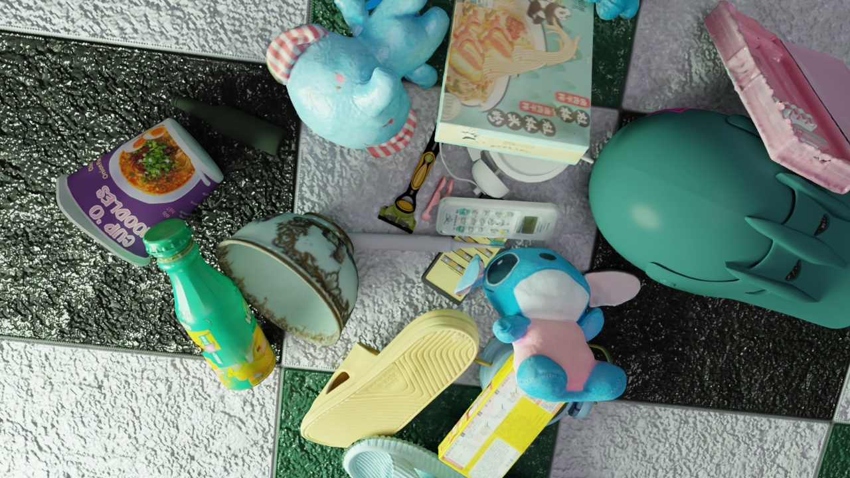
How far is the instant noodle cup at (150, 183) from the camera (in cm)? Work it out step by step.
Opposite edges: (185, 128), (90, 236)
Actual span: about 14.8 cm
Span in pixels = sqrt((185 - 90)^2 + (236 - 128)^2) = 144 px
Focal length: about 610 px
Depth = focal length * actual span / span in pixels = 610 * 14.8 / 144 = 62.7 cm
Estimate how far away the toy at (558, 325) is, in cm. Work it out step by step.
Opposite edges: (455, 289), (639, 289)
Actual span: about 19.8 cm
Span in pixels = 639 - 455 = 184 px
Depth = focal length * actual span / span in pixels = 610 * 19.8 / 184 = 65.6 cm
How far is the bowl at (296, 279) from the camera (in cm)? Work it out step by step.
Opposite edges: (220, 267), (357, 268)
Actual span: about 14.8 cm
Span in pixels = sqrt((357 - 220)^2 + (268 - 267)^2) = 137 px
Depth = focal length * actual span / span in pixels = 610 * 14.8 / 137 = 65.9 cm
